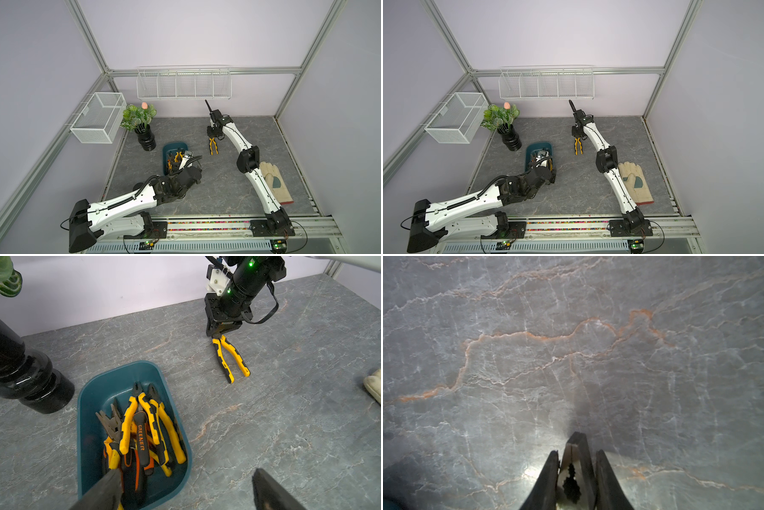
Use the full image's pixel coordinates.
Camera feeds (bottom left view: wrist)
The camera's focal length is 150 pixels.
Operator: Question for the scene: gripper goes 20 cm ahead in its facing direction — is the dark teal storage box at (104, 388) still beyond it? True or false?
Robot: true
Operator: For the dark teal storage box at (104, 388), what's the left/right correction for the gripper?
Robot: Something like 17.0 cm left.
